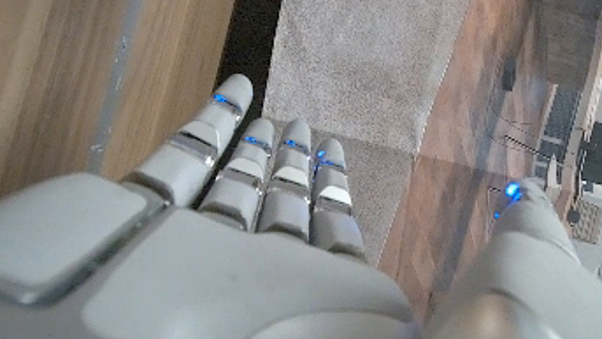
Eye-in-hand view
How far is pixel (271,65) from where the picture was taken?
(A) 134 centimetres
(B) 47 centimetres
(C) 28 centimetres
(D) 79 centimetres
B
Find the depth of pixel (71,132).
(A) 23 centimetres
(B) 37 centimetres
A
Give the 3D distance separating pixel (467,41) and pixel (444,109).
(A) 5 centimetres
(B) 3 centimetres
(C) 9 centimetres
C
depth of pixel (508,148)
(A) 23 centimetres
(B) 6 centimetres
(C) 47 centimetres
(D) 11 centimetres
C
distance pixel (71,132) and pixel (567,86)
(A) 54 centimetres
(B) 107 centimetres
A
Estimate how far from the lens pixel (467,41) is.
(A) 32 centimetres
(B) 22 centimetres
(C) 16 centimetres
(D) 46 centimetres
D
How far into the scene is pixel (387,28), counting from the camera?
(A) 213 centimetres
(B) 100 centimetres
(C) 46 centimetres
C
Say the depth of pixel (444,109).
(A) 78 centimetres
(B) 47 centimetres
(C) 17 centimetres
(D) 28 centimetres
B
